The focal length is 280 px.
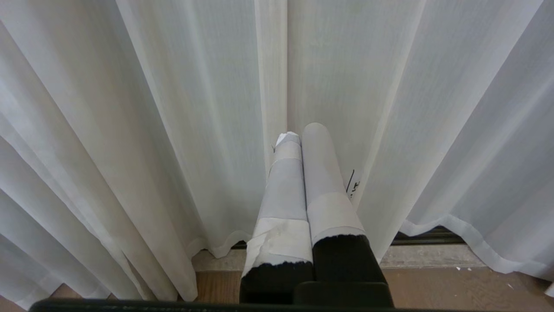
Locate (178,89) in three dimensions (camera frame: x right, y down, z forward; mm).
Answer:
(-165, -112, 460)

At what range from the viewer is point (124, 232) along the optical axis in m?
0.493

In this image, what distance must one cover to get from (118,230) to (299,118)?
37.2 cm

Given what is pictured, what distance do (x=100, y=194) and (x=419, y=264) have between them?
0.846m

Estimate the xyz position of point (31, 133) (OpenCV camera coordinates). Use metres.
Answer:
(-0.297, -0.029, 0.333)

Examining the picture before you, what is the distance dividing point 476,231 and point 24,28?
105.0 centimetres

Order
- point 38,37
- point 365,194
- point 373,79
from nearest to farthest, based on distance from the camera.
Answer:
point 38,37
point 373,79
point 365,194

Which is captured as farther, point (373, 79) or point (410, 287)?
point (410, 287)

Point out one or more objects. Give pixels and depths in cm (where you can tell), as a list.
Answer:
- pale stone sill (433, 256): 84.2 cm
- curtain (195, 108)

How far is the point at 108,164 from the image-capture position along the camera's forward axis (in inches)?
16.67

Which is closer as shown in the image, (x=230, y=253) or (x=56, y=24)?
(x=56, y=24)

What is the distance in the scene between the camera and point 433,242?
0.869 m

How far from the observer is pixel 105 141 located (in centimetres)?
40.6

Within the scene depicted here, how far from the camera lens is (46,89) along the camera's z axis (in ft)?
1.083

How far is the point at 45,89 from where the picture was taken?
12.96 inches

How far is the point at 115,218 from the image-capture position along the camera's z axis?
1.536 ft

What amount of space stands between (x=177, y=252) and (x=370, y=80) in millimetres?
553

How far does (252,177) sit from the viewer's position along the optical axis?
611 millimetres
